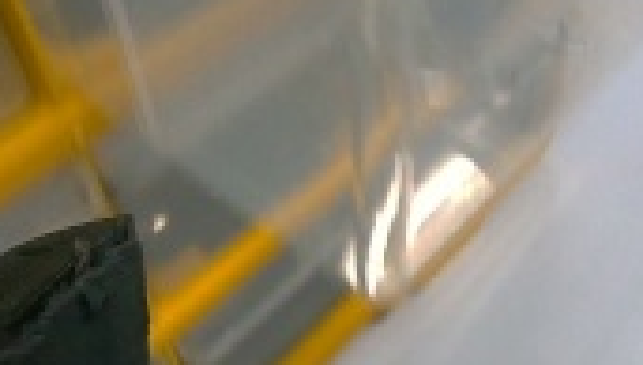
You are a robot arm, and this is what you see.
which of the spot at pixel column 415, row 69 and the spot at pixel column 20, row 62 does the camera see from farther away
Reply in plain English.

Of the pair the spot at pixel column 415, row 69 and the spot at pixel column 20, row 62, the one farther out is the spot at pixel column 20, row 62.

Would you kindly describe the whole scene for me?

A blurry close-up shows a clear, shiny object with bright reflections near its lower right edge. Yellow bars and grey areas can be seen behind and through it, with a pale surface at the right. A dark, rough-looking piece, possibly part of the gripper, enters at the lower left corner.

Which object lies further away from the lens, the spot at pixel column 50, row 5 or the spot at pixel column 291, row 287? Reply in plain English.

Of the pair the spot at pixel column 50, row 5 and the spot at pixel column 291, row 287, the one farther out is the spot at pixel column 291, row 287.

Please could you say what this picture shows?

It shows a blurry close view of a transparent, glossy object in front of yellow bars, with a dark piece at the lower left and a pale surface on the right.

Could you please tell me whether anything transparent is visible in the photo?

Yes, there is a clear, shiny object that can be seen through.

The spot at pixel column 20, row 62 and the spot at pixel column 415, row 69: distance? Reply in plain English.

The estimated distance from the spot at pixel column 415, row 69 to the spot at pixel column 20, row 62 is 113 mm.

What's nearer the camera in this picture, the point at column 419, row 54 or the spot at pixel column 156, row 174? Reply in plain English.

From the camera's viewpoint, the closer of the point at column 419, row 54 and the spot at pixel column 156, row 174 is the point at column 419, row 54.

